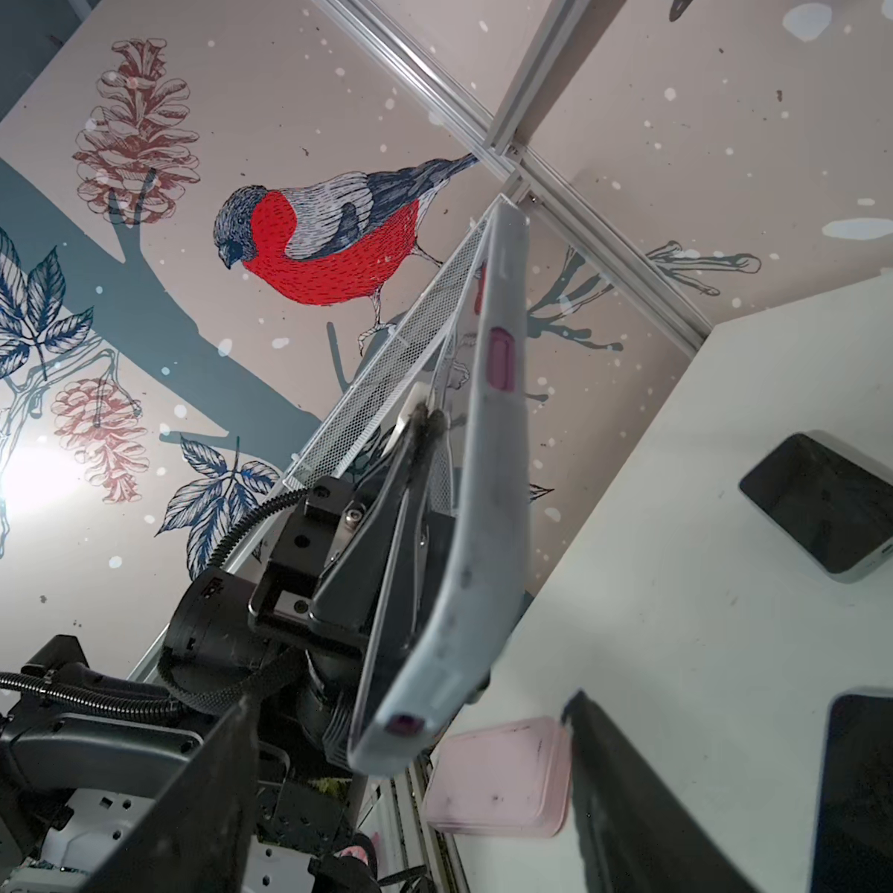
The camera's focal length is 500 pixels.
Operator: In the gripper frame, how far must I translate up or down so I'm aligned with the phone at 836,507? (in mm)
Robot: 129 millimetres down
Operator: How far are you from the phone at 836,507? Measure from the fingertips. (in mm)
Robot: about 440 millimetres
